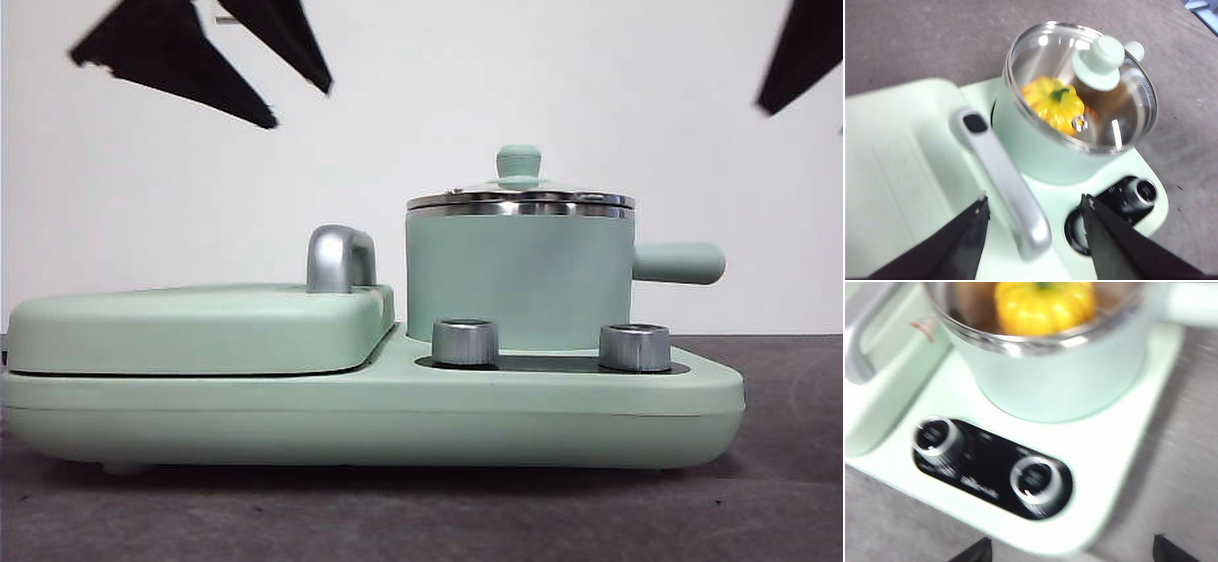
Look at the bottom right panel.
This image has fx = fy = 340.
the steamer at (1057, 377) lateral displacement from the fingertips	left 0.9 centimetres
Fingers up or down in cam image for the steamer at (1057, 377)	up
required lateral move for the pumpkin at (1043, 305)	left
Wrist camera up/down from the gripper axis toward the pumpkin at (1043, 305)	up
